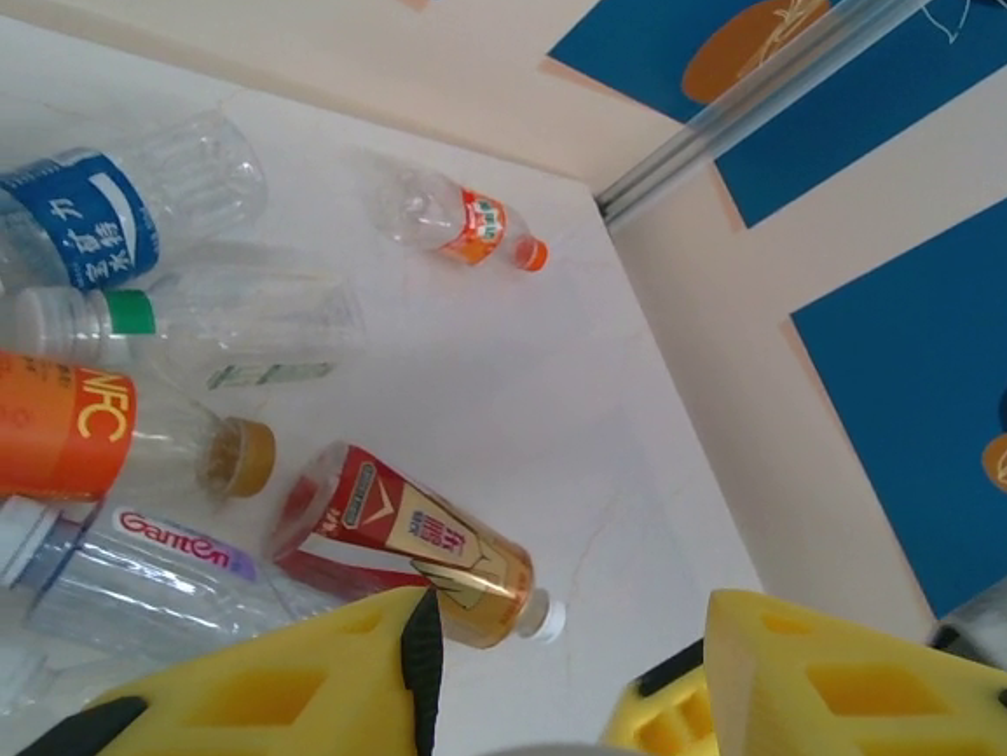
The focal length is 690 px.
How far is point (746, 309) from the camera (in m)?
0.791
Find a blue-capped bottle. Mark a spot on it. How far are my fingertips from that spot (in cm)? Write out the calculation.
Where the fingertips would meet: pixel (569, 622), depth ~ 9.4 cm
Blue-capped bottle: pixel (89, 219), depth ~ 31.4 cm
Ahead = object depth - fingertip depth = 31.4 - 9.4 = 22.0 cm
Right of the fingertips ~ -21.8 cm
Down from the fingertips ~ -10.3 cm
Total distance = sqrt(ahead**2 + right**2 + down**2) = sqrt(22.0**2 + (-21.8)**2 + (-10.3)**2) = 32.6 cm
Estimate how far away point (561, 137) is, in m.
0.724
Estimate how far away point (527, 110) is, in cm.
66.4
